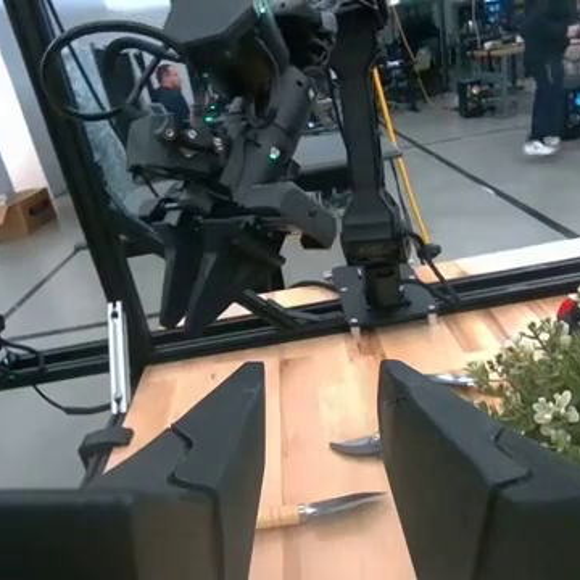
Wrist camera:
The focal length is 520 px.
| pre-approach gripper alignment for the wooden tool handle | Left: 1 cm; down: 29 cm |
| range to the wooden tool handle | 46 cm |
